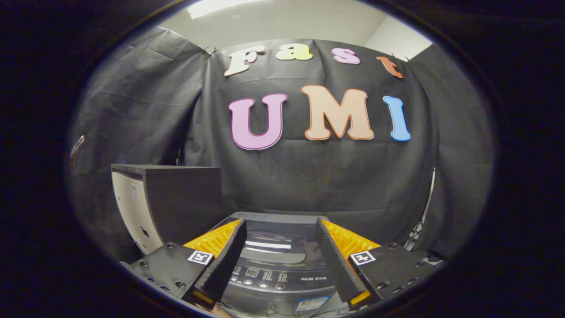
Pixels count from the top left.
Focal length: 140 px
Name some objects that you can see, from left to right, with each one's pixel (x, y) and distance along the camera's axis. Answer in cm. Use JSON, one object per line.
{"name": "purple letter U", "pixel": [242, 136], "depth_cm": 66.4}
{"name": "beige letter M", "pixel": [352, 107], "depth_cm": 56.6}
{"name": "black curtain", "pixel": [377, 189], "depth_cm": 58.8}
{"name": "blue letter I", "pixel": [400, 132], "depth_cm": 55.6}

